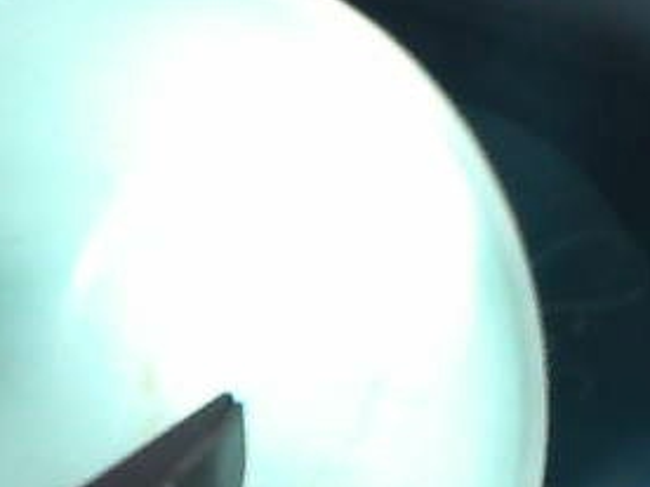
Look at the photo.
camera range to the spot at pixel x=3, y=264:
19 cm
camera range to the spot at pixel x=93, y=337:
20 cm
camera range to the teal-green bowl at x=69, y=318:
20 cm
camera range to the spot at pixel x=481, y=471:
15 cm
